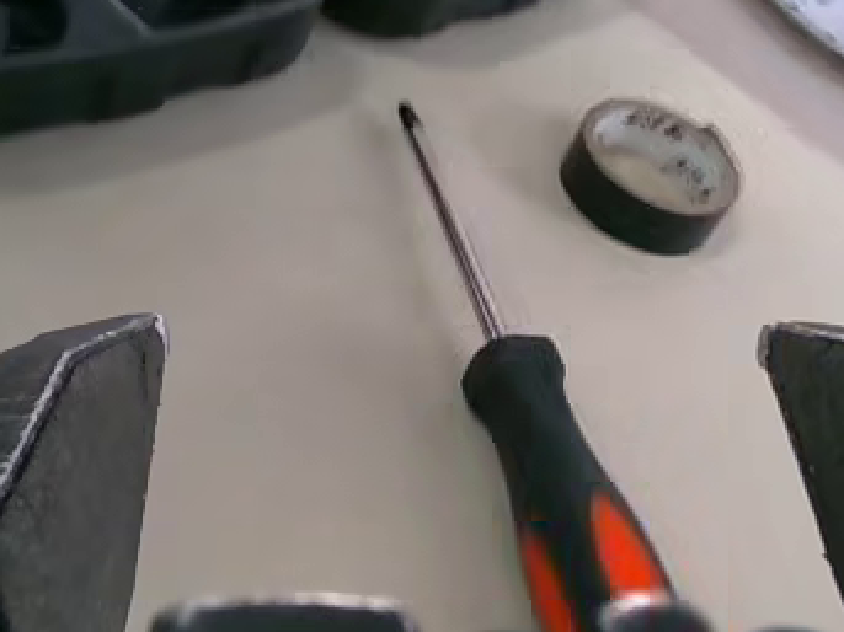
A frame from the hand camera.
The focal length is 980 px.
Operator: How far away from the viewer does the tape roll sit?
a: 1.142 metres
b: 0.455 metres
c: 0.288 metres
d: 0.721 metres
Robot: c: 0.288 metres
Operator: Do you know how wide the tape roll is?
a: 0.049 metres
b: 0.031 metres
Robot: a: 0.049 metres
